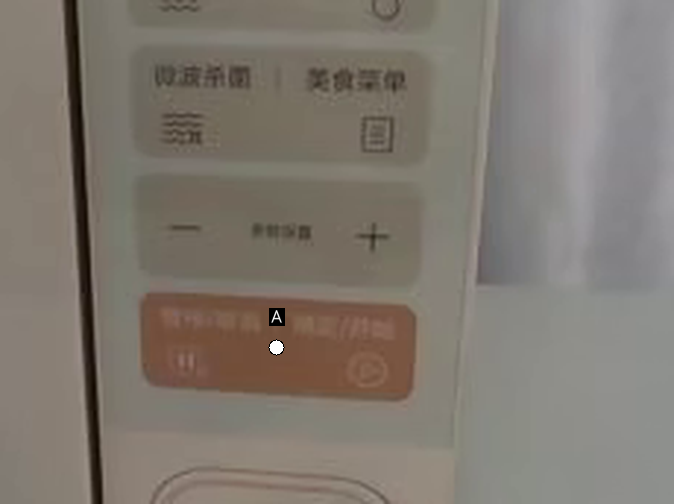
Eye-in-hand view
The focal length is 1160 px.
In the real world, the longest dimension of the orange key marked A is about 5.8 cm.
